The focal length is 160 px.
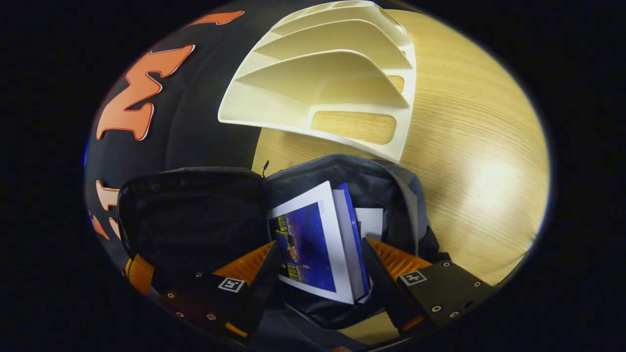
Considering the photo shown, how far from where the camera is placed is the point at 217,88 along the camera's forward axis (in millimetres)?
362

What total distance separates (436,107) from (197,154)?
0.632 m

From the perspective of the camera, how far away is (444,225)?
12.7 centimetres

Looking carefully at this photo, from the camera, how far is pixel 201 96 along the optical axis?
1.101 ft

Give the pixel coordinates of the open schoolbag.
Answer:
[391, 195]

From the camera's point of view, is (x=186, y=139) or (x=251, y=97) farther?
(x=186, y=139)

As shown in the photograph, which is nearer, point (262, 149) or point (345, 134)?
point (345, 134)

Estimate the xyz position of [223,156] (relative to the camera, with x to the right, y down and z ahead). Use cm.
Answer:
(-33.6, -9.8, 50.5)

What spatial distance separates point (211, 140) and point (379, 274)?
23.42 inches

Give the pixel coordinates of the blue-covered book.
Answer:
[313, 244]

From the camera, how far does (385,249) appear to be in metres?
0.109

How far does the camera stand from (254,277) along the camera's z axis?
0.078 metres

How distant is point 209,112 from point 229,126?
0.102m

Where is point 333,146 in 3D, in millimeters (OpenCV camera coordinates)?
(34, -65, 270)

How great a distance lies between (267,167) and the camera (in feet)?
1.569

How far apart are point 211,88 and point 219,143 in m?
0.234

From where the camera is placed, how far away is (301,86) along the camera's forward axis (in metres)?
0.201

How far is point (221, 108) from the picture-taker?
0.200 metres

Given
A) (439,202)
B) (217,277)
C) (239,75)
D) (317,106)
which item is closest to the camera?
(217,277)
